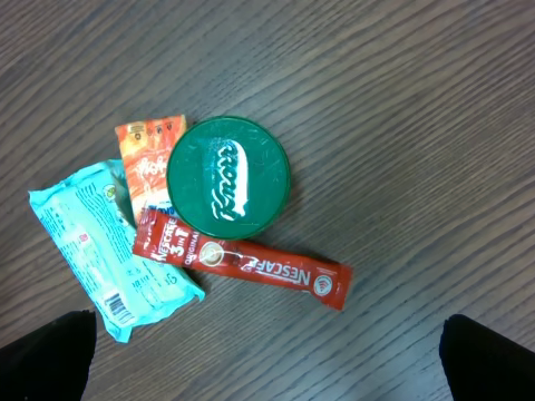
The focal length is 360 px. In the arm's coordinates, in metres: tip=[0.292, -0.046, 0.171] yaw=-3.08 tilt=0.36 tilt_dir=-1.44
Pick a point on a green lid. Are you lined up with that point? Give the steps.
Green lid: at (226, 170)
Spot straight below the gripper: (277, 228)
Offset right in the picture ≈ -0.025 m
Offset up in the picture ≈ 0.043 m
Picture right, in the arm's axes = (cos(yaw), sin(yaw)) = (cos(-3.08), sin(-3.08)) = (-0.998, -0.062)
Picture up, in the arm's axes = (-sin(yaw), cos(yaw)) = (0.062, -0.998)
Move = offset right · picture right + offset up · picture up = -0.025 · (-0.998, -0.062) + 0.043 · (0.062, -0.998) = (0.028, -0.041) m
New position = tip + move = (0.292, -0.046) + (0.028, -0.041) = (0.320, -0.087) m
Distance to move = √(0.028² + (-0.041)²) = 0.050 m
Lined up (within 0.02 m)? 0.050 ≥ 0.02, so no
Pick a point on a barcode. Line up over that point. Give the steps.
Barcode: at (120, 313)
Spot straight below the gripper: (277, 228)
Offset right in the picture ≈ -0.114 m
Offset up in the picture ≈ -0.061 m
Picture right, in the arm's axes = (cos(yaw), sin(yaw)) = (cos(-3.08), sin(-3.08)) = (-0.998, -0.062)
Picture up, in the arm's axes = (-sin(yaw), cos(yaw)) = (0.062, -0.998)
Move = offset right · picture right + offset up · picture up = -0.114 · (-0.998, -0.062) + (-0.061) · (0.062, -0.998) = (0.110, 0.068) m
New position = tip + move = (0.292, -0.046) + (0.110, 0.068) = (0.402, 0.022) m
Distance to move = √(0.110² + 0.068²) = 0.129 m
Lined up already (within 0.02 m)? 0.129 ≥ 0.02, so no
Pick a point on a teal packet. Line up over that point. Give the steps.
Teal packet: at (137, 289)
Spot straight below the gripper: (277, 228)
Offset right in the picture ≈ -0.101 m
Offset up in the picture ≈ -0.042 m
Picture right, in the arm's axes = (cos(yaw), sin(yaw)) = (cos(-3.08), sin(-3.08)) = (-0.998, -0.062)
Picture up, in the arm's axes = (-sin(yaw), cos(yaw)) = (0.062, -0.998)
Move = offset right · picture right + offset up · picture up = -0.101 · (-0.998, -0.062) + (-0.042) · (0.062, -0.998) = (0.098, 0.048) m
New position = tip + move = (0.292, -0.046) + (0.098, 0.048) = (0.390, 0.002) m
Distance to move = √(0.098² + 0.048²) = 0.109 m
Lined up already (within 0.02 m)? 0.109 ≥ 0.02, so no
